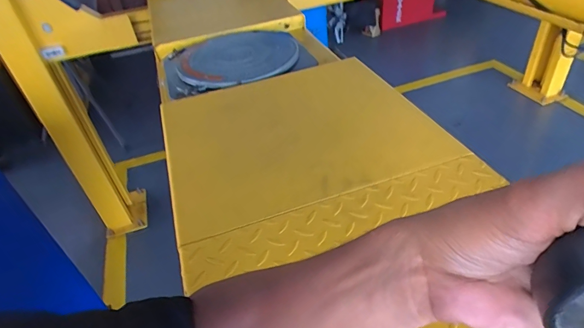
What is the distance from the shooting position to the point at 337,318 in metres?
0.244

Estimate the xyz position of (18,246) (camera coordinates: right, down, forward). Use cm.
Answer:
(-90.6, 27.4, 124.7)

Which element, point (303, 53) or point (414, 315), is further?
point (303, 53)

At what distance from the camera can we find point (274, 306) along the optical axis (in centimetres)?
28.0

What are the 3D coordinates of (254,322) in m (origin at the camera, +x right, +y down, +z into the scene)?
(-0.029, 0.121, 0.288)

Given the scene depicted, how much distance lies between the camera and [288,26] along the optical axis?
137.5 centimetres

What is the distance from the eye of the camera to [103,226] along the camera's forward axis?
198.9 cm

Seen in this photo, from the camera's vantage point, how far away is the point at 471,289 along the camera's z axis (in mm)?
190

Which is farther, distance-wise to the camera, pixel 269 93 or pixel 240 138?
pixel 269 93

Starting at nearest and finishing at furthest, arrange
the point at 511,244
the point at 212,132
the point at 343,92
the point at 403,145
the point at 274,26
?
the point at 511,244
the point at 212,132
the point at 403,145
the point at 343,92
the point at 274,26

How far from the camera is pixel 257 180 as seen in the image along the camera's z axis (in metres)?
0.761

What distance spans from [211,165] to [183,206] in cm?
9.5

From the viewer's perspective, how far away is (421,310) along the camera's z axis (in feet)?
0.686

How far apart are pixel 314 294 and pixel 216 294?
0.111m

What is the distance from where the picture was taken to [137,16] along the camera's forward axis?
1863 millimetres

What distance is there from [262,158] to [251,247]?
0.870ft

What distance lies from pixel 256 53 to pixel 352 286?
3.087 feet

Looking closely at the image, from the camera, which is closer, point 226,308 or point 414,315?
point 414,315

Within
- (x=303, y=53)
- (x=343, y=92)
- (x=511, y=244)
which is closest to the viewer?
(x=511, y=244)

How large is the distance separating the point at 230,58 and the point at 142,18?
1072 mm

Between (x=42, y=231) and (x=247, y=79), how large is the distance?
0.892m

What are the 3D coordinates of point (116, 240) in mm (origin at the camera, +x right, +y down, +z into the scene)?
(-949, 413, 2039)

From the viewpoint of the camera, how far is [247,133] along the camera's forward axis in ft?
2.445
